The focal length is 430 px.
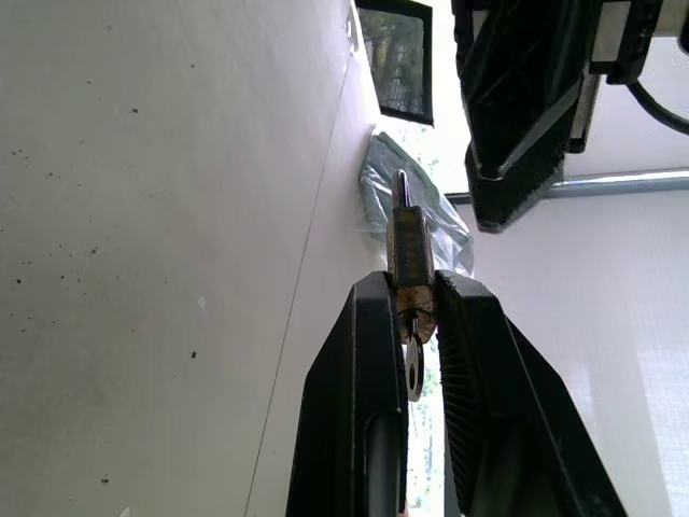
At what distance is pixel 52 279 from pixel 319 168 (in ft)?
1.048

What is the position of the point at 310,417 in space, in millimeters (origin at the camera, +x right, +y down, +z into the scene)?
(-4, 24, 63)

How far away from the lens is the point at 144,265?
0.605 feet

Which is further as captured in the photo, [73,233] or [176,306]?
[176,306]

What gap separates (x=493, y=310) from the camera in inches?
2.92

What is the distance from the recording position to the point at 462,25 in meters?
0.127

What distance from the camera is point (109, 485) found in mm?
157

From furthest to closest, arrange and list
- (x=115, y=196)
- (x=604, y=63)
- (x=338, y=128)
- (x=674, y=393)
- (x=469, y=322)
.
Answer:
1. (x=674, y=393)
2. (x=338, y=128)
3. (x=115, y=196)
4. (x=604, y=63)
5. (x=469, y=322)

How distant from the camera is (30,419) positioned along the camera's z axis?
0.130m

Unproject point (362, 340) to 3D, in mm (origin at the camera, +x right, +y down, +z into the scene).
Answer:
(4, 14, 70)

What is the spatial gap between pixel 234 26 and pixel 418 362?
27.0 cm

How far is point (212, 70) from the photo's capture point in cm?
25.0

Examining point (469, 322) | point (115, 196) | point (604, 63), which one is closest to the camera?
point (469, 322)

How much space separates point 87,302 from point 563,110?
16.1 cm

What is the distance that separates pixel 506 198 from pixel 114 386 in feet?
0.509

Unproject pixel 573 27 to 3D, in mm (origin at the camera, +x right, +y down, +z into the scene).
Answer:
(54, -53, 96)

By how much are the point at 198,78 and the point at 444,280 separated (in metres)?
0.205

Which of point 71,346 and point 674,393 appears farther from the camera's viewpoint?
point 674,393

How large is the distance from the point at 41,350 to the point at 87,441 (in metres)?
0.039

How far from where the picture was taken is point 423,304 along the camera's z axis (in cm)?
9.3

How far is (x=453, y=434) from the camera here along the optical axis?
0.236 ft

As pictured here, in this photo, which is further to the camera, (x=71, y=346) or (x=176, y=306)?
(x=176, y=306)

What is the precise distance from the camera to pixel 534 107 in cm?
9.6
